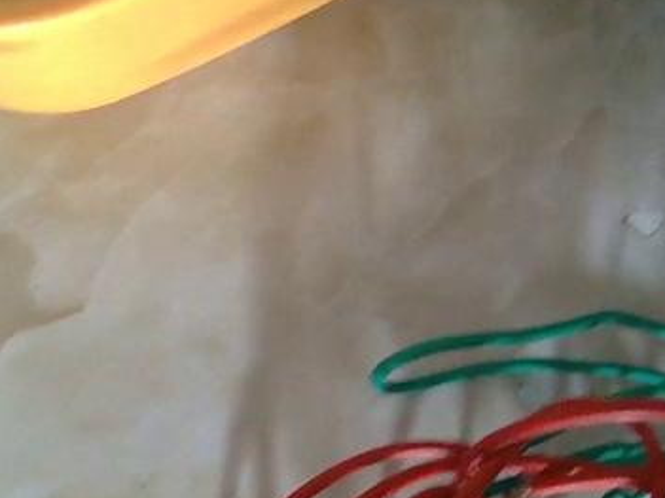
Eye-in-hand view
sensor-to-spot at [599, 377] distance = 18 cm
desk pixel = [107, 377]
